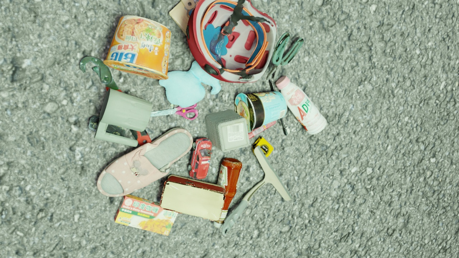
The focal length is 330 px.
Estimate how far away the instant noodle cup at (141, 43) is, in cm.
76.8
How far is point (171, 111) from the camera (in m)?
0.88
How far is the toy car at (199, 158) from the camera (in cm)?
91.1
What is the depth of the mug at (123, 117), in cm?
79.5
